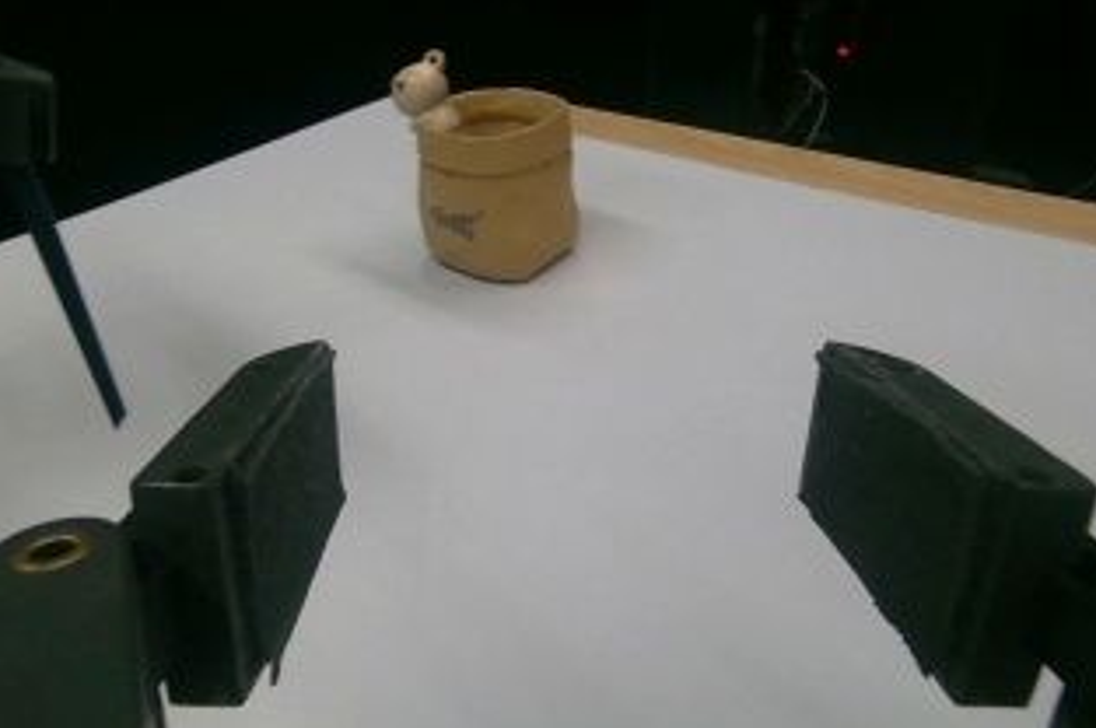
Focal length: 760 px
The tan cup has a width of 74mm.
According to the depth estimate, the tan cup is 358mm from the camera.
